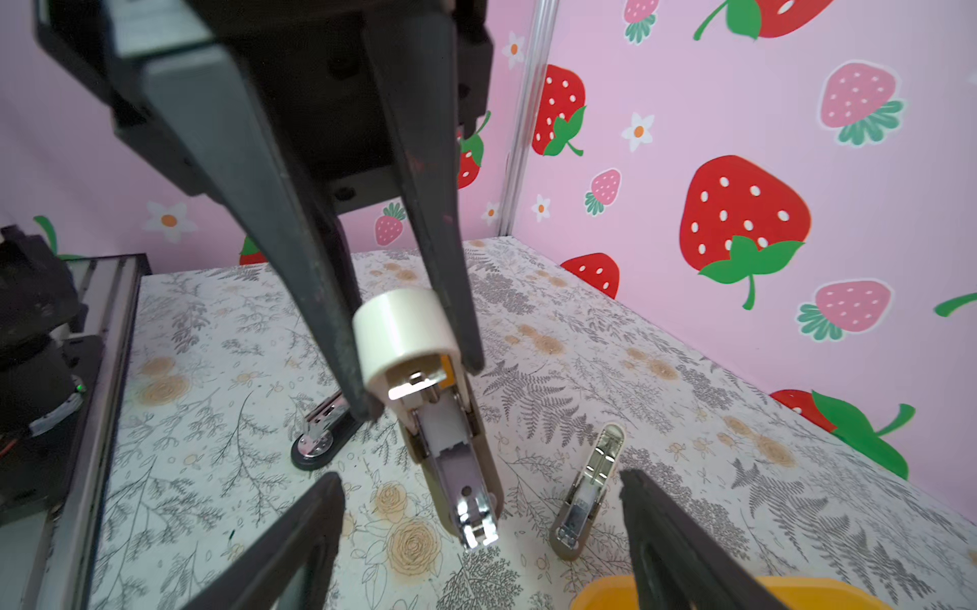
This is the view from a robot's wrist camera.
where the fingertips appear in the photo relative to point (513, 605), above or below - above
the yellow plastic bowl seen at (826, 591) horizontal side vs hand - right
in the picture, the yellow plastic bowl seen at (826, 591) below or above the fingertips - below
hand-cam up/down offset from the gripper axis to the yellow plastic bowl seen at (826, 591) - 7 inches down
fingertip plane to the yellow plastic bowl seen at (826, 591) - 2 inches
